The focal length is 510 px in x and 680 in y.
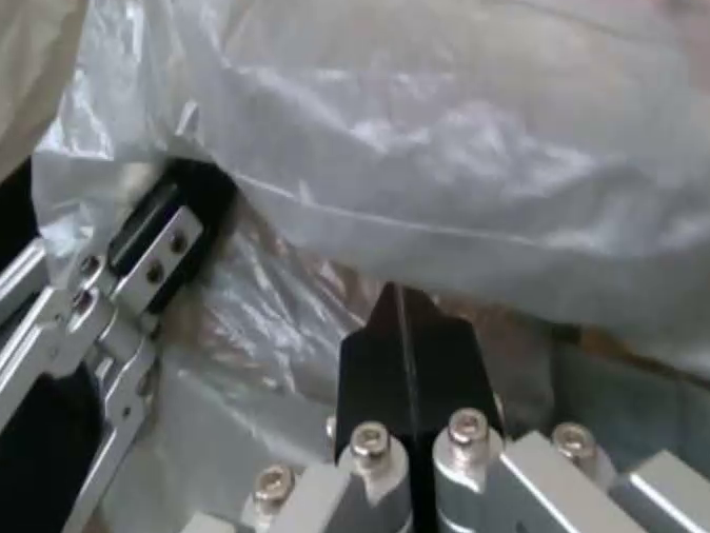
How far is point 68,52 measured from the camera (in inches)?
16.70

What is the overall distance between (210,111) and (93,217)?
2.43 inches

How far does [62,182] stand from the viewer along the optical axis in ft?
0.479

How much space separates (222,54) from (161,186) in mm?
55

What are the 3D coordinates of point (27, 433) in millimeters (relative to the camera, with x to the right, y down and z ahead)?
(-84, 32, 136)

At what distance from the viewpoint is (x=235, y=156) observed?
0.108m

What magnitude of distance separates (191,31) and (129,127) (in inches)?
1.31

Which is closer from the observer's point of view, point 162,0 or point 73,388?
point 162,0

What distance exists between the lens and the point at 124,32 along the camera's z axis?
12.6 cm

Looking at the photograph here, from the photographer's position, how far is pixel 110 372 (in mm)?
147

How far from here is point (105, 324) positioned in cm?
14.5

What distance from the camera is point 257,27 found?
0.337ft

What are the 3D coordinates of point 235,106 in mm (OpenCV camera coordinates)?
(-25, -25, 105)

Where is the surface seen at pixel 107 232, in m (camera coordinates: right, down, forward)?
(-0.072, -0.008, 0.151)

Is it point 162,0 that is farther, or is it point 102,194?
point 102,194

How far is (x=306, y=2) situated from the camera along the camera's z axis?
102mm

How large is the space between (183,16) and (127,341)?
75mm

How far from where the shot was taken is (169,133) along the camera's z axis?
122 mm
